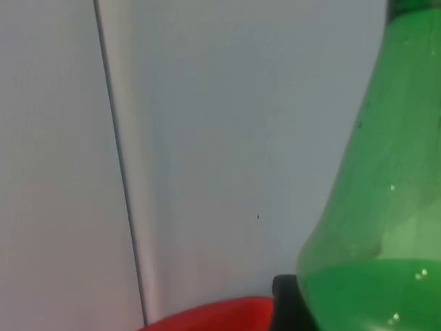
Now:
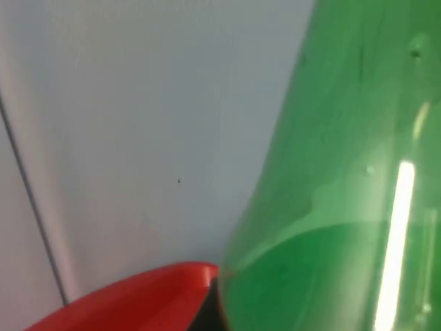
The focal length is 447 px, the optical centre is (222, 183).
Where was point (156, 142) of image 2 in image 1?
[242, 183]
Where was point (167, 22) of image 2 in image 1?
[266, 73]
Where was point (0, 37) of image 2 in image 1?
[124, 86]
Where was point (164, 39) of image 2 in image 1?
[262, 88]
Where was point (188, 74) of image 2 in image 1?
[279, 120]
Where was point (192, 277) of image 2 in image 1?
[264, 315]
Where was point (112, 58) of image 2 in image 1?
[215, 106]
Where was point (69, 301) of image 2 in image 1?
[149, 322]
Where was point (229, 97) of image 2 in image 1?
[313, 143]
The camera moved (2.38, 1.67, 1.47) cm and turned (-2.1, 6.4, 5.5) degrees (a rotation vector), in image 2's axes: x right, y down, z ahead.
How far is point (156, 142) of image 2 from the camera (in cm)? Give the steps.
Same point in image 1: (242, 183)
Lens distortion: small
Without the rotation = (242, 183) rotated by (2.1, -6.4, -5.5) degrees = (191, 167)
Parallax in x = 191 - 156 = 35 px
Pixels from centre = 191 - 222 = -31 px
Depth = (focal length × move right - pixels from centre × move ahead) / parallax = (447 × 2.38 - (-31) × 1.47) / 35 = (1063.86 - (-45.57)) / 35 = 1109.43 / 35 = 31.7 cm
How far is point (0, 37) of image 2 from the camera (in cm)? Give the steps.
Same point in image 1: (124, 86)
Lens distortion: small
Without the rotation = (124, 86) rotated by (2.1, -6.4, -5.5) degrees = (59, 78)
Parallax in x = 59 - 0 = 59 px
Pixels from centre = 59 - 222 = -163 px
Depth = (focal length × move right - pixels from centre × move ahead) / parallax = (447 × 2.38 - (-163) × 1.47) / 59 = (1063.86 - (-239.61)) / 59 = 1303.47 / 59 = 22.1 cm
